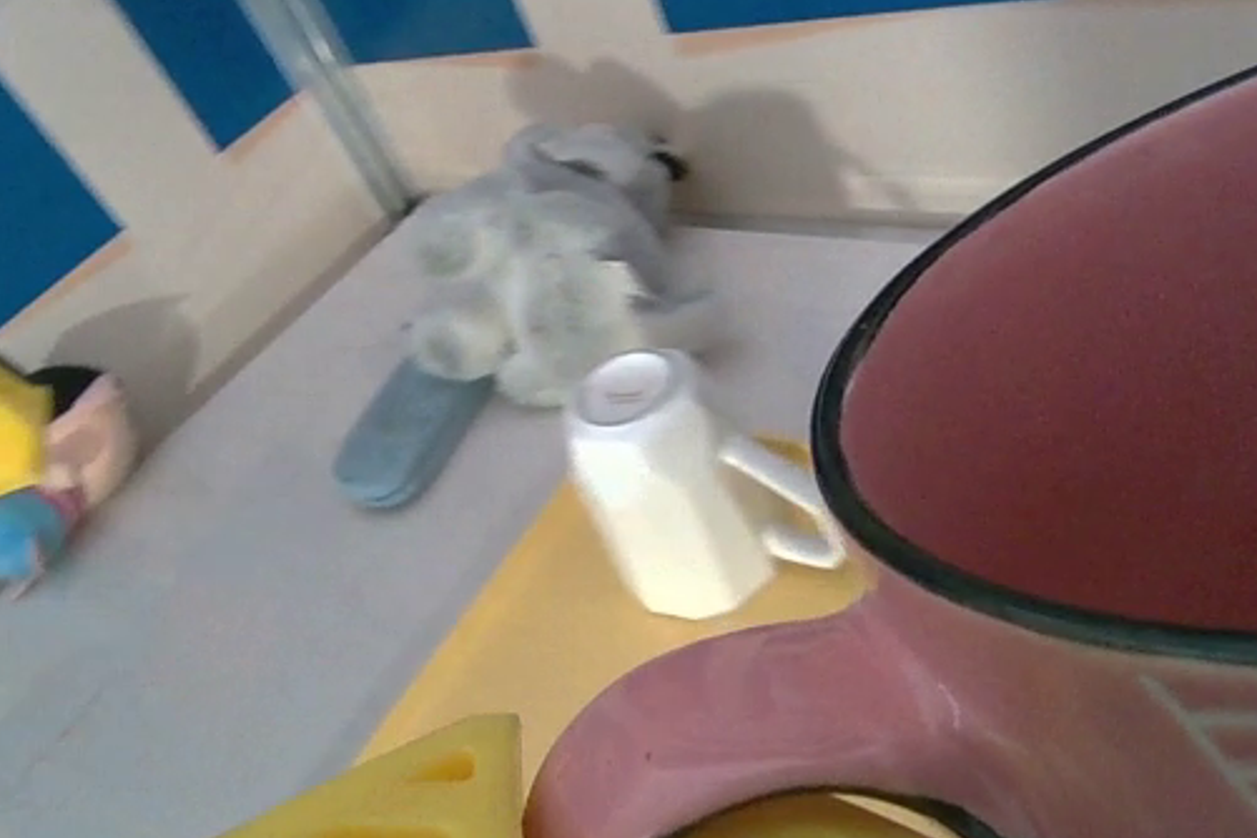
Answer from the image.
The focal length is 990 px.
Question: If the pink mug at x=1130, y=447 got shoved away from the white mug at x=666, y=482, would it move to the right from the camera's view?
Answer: yes

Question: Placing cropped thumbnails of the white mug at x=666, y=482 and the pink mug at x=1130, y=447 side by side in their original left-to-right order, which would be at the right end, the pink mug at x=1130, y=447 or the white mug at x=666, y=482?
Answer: the pink mug

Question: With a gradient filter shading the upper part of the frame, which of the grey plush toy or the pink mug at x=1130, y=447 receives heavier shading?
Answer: the grey plush toy

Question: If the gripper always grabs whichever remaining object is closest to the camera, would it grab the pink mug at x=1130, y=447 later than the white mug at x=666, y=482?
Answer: no

